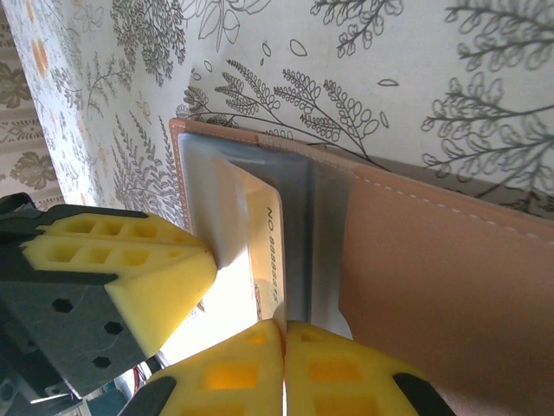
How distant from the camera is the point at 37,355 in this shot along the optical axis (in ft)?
0.41

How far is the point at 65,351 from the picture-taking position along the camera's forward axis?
0.375ft

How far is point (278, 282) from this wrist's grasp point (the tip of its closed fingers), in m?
0.01

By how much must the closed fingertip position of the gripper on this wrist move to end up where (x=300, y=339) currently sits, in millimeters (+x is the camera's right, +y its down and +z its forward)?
(4, -5, -15)

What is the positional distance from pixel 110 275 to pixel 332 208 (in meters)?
0.07

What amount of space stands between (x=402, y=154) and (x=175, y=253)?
0.289ft

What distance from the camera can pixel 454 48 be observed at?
0.06m

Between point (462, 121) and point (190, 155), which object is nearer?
point (462, 121)

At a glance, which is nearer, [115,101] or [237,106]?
[237,106]

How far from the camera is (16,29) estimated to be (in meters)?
0.42

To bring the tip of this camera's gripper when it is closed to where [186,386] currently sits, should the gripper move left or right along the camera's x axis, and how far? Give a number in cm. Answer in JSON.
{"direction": "left", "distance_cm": 1.8}

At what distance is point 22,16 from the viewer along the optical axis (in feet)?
1.19

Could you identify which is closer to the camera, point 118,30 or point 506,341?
point 506,341

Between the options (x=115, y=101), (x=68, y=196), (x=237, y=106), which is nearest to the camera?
(x=237, y=106)

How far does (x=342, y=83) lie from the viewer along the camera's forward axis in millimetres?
84

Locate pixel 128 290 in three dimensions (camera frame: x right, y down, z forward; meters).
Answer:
(-0.049, 0.027, 0.109)

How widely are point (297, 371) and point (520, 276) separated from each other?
44 mm

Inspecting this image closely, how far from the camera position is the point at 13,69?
0.51 m

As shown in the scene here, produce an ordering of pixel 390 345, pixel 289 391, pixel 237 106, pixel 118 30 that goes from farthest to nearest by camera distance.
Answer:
pixel 118 30
pixel 237 106
pixel 390 345
pixel 289 391

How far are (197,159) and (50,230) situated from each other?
6.3cm

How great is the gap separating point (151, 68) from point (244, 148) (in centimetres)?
8.8

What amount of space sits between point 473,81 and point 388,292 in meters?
0.05

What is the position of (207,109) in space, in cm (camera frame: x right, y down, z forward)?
(-2.9, -3.9, 13.5)

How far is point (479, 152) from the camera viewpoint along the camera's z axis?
0.212 ft

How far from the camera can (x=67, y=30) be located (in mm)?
252

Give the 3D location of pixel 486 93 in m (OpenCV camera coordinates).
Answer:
(0.038, -0.021, 0.061)

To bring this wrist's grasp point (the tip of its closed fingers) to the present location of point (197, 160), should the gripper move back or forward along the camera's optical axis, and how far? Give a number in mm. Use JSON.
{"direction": "forward", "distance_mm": 30}
